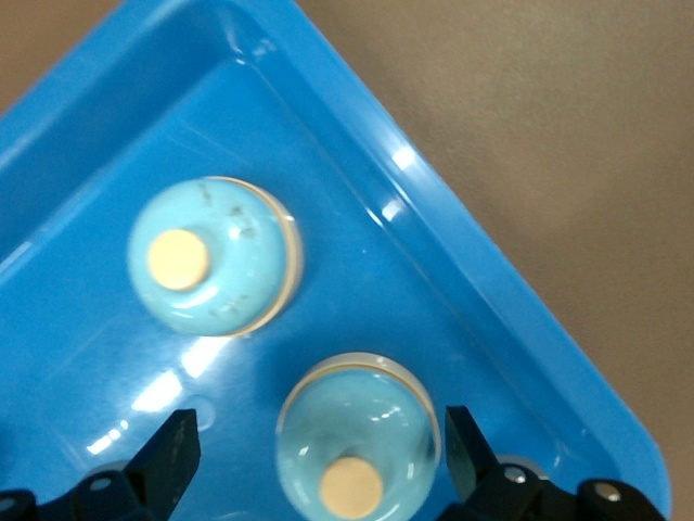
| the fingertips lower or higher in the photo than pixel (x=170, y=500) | higher |
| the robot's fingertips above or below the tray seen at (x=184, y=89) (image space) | below |
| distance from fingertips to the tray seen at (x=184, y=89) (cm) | 15 |
